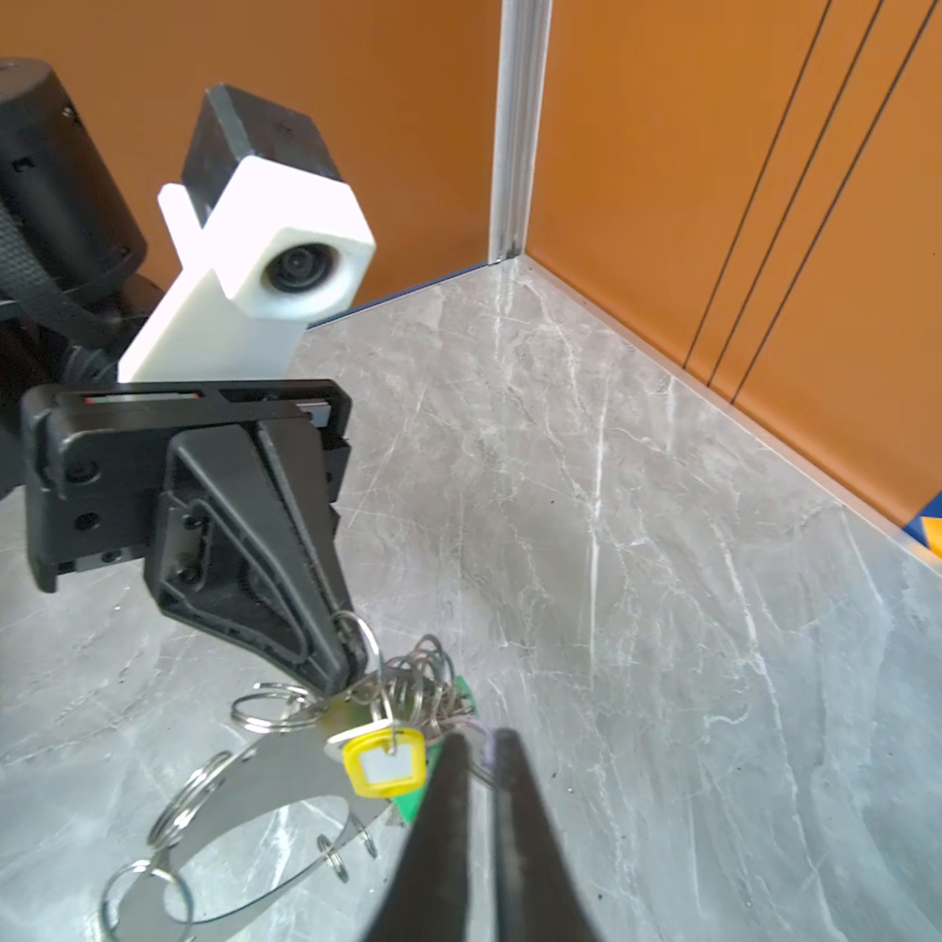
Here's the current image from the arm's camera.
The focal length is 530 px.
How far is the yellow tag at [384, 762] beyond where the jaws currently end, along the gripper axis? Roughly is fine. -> roughly 3 centimeters
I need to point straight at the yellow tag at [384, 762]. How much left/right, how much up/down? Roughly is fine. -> 2 centimeters left, 4 centimeters down
